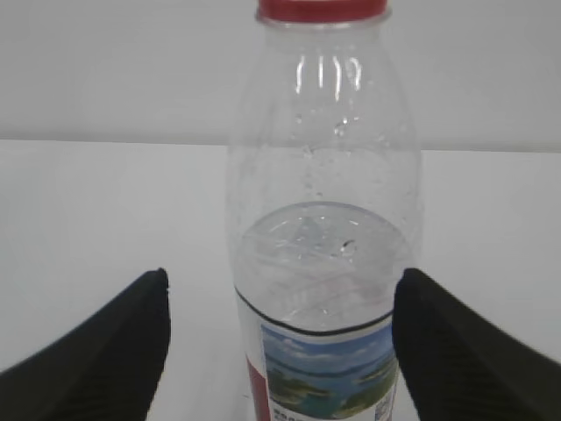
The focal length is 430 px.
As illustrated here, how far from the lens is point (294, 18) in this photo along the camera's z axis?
394 millimetres

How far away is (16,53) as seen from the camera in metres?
0.447

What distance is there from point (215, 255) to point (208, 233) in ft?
0.090

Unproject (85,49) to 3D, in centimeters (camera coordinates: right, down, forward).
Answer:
(-19.8, -14.6, 43.6)

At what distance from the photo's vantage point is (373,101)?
0.429 meters

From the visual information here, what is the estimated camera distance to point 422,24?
38.4 cm

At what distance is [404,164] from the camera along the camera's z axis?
1.372 feet

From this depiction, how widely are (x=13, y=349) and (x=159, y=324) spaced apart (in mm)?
222

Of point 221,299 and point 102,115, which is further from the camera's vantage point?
point 102,115

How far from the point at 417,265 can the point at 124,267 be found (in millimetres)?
217

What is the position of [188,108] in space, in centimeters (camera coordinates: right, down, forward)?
(-10.0, -9.3, 46.2)

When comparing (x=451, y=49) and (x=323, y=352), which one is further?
(x=451, y=49)

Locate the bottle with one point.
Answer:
(324, 246)

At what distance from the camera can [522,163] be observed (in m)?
0.406

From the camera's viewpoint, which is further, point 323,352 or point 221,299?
point 221,299

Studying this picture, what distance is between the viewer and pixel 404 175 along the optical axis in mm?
402

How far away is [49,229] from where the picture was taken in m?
0.370

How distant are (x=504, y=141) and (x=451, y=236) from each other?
0.545ft
